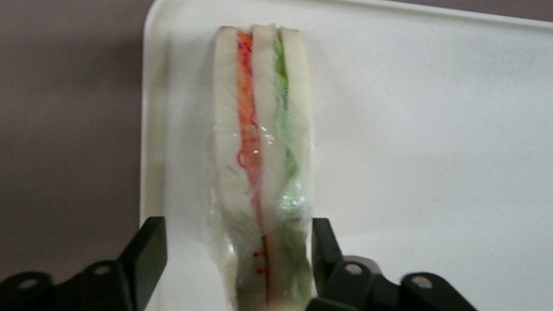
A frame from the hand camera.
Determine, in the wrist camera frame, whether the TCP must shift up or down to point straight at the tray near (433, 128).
up
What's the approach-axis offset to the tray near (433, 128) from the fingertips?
approximately 7.9 centimeters
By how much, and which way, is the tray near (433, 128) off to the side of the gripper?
12.1 centimeters right
